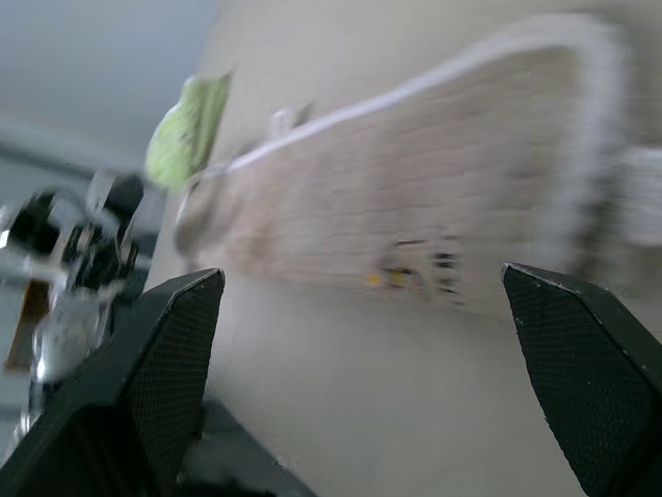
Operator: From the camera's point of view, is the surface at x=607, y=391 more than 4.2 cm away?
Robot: yes
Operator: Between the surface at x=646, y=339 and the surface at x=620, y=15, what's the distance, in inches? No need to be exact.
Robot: 5 in
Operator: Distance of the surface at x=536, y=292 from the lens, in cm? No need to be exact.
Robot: 9 cm
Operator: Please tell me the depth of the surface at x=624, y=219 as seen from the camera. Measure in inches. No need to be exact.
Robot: 5 in
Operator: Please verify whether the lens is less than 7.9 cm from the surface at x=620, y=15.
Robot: no
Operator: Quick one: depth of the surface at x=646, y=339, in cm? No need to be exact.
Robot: 6 cm
